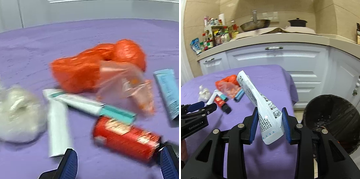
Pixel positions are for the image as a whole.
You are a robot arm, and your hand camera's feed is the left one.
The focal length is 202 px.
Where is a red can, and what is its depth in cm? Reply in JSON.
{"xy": [126, 139], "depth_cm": 14.8}
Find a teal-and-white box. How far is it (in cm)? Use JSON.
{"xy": [93, 107], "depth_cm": 18.4}
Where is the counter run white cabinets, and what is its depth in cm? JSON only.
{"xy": [132, 4], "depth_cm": 51.9}
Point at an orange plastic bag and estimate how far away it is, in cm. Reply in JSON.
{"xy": [96, 66], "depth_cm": 18.6}
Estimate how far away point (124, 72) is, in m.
0.175
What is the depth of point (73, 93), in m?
0.210
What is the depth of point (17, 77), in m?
0.239
